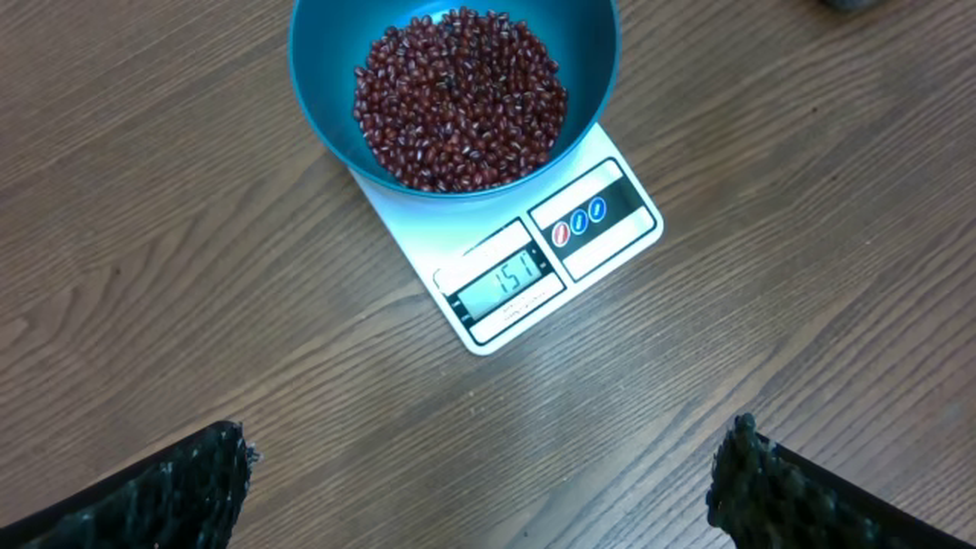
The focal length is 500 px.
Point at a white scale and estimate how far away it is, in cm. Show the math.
Pixel: (510, 252)
Edge pixels: (415, 267), (610, 140)
Span in the image = √((610 − 415)² + (267 − 140)²) = 233 px
Actual span ≈ 15.1 cm
Distance from the camera = focal length × actual span / span in the image = 500 × 15.1 / 233 = 32.4 cm
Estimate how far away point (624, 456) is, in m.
0.317
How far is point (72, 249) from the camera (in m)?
0.338
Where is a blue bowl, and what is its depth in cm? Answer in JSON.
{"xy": [337, 25], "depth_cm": 27.8}
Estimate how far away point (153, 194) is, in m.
0.343
